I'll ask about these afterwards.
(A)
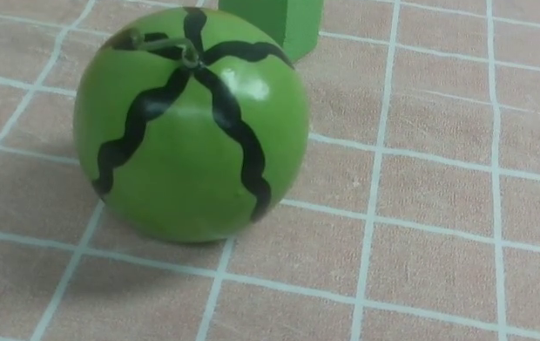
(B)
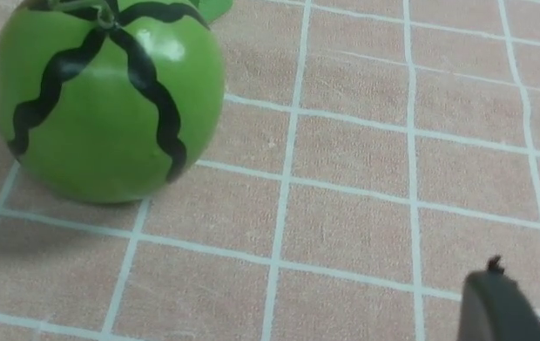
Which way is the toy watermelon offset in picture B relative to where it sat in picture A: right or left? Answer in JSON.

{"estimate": "left"}

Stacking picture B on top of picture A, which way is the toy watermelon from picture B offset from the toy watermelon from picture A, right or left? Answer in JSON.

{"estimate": "left"}

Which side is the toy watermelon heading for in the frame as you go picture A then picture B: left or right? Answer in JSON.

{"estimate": "left"}

